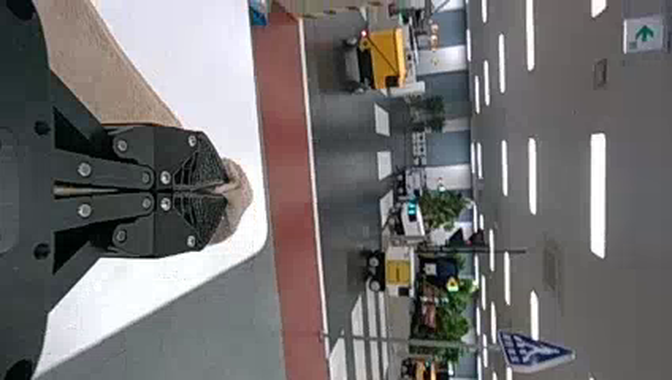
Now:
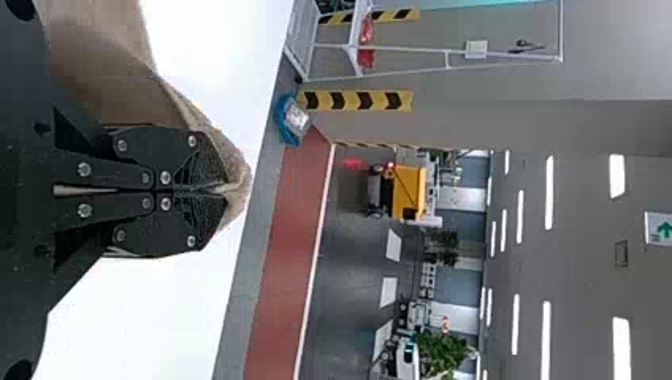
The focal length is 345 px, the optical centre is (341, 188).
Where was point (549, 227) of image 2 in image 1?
[531, 67]
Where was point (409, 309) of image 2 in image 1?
[406, 177]
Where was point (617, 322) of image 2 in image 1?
[594, 138]
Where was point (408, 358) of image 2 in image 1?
[412, 218]
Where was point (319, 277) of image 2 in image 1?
[318, 163]
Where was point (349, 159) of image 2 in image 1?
[320, 36]
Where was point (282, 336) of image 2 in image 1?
[298, 214]
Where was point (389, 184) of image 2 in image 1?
[366, 56]
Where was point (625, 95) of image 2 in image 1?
out of view
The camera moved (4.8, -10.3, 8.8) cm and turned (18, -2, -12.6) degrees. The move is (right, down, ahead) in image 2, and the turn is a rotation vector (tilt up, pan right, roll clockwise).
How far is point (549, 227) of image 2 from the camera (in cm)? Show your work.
Same point in image 1: (531, 67)
Lens distortion: small
Corrected for the turn = (531, 67) rotated by (-18, 2, 12.6) degrees = (549, 222)
Shift in y = 222 − 227 = -5 px, too small to triangulate
Depth by eye ≈ 558.2 cm
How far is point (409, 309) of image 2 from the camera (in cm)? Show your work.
Same point in image 1: (406, 177)
Lens distortion: small
Corrected for the turn = (406, 177) rotated by (-18, 2, 12.6) degrees = (410, 305)
Shift in y = 305 − 309 = -4 px, too small to triangulate
Depth by eye ≈ 868.1 cm
